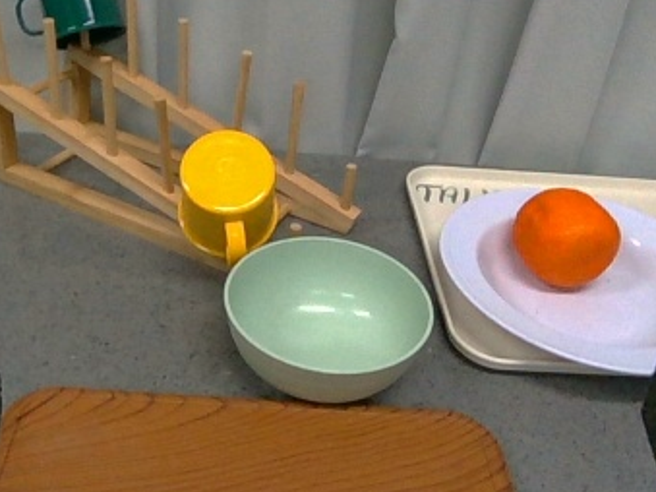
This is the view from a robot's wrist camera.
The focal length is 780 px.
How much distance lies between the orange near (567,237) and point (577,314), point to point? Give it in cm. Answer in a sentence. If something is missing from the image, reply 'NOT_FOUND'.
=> distance from the orange near (567,237) to point (577,314) is roughly 6.4 cm
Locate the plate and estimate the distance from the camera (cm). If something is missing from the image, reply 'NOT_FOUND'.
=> (653,324), 62.4 cm
